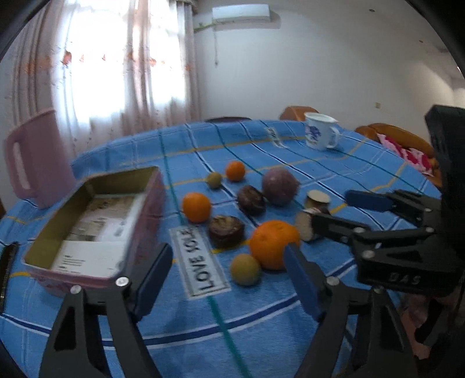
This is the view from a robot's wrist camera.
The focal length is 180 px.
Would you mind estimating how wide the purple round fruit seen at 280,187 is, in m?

Around 0.048 meters across.

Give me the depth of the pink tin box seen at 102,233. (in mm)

Looks like 192 millimeters.

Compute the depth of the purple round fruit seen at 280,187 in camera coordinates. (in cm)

About 20.9 centimeters.

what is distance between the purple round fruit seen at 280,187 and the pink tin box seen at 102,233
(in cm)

23.9 centimeters or so.

